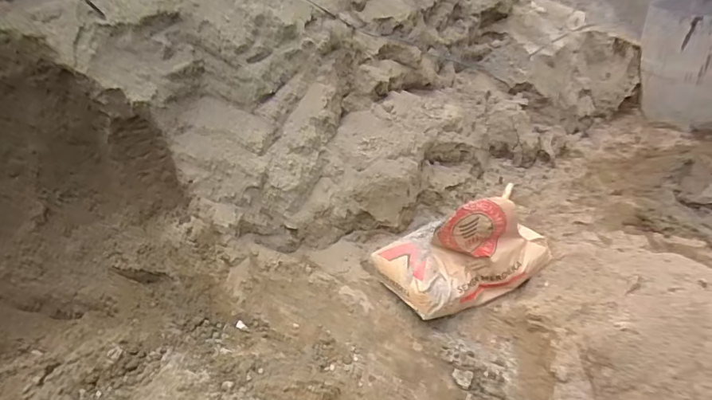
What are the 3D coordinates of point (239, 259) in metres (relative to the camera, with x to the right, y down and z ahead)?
(-0.426, 0.217, 1.683)

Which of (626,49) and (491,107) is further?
(626,49)

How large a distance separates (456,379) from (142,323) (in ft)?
3.436

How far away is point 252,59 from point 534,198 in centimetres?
135.3

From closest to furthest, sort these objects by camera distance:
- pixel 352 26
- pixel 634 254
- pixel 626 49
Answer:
pixel 634 254, pixel 352 26, pixel 626 49

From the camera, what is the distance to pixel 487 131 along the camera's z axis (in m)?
2.066

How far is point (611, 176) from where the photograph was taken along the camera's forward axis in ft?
7.116

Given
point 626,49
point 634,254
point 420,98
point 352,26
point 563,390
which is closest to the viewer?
point 563,390

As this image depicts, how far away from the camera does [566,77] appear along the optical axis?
2.339 m

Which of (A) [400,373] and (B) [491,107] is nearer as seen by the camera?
(A) [400,373]

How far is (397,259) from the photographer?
5.287 feet

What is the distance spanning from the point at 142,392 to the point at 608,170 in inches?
83.86

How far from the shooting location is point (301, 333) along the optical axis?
1.544 metres

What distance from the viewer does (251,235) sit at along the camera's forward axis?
169.5cm

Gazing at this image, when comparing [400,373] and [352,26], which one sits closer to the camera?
[400,373]

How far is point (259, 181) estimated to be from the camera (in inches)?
64.50

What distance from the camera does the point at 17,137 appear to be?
1.476 meters

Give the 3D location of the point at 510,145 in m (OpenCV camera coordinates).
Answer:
(0.705, -0.250, 2.110)

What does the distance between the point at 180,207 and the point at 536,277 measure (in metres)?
1.296

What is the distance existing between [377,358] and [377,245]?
1.583 feet

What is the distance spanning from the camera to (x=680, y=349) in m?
1.159

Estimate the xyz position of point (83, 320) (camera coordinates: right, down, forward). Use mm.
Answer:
(-899, 398, 1519)

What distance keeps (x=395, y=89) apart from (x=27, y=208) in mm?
1444
